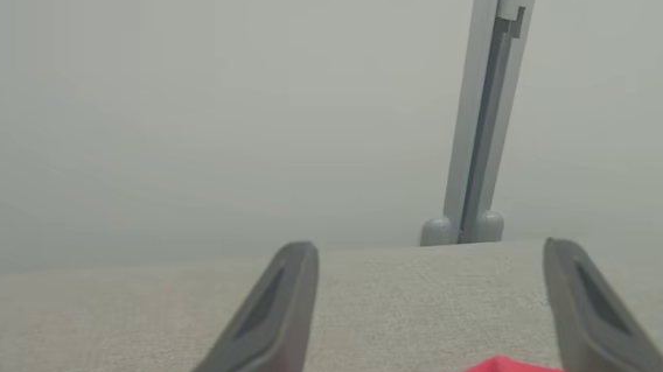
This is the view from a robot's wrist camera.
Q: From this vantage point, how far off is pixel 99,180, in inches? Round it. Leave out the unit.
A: 24
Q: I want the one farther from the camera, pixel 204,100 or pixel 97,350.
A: pixel 204,100
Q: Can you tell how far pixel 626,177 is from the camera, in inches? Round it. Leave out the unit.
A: 29
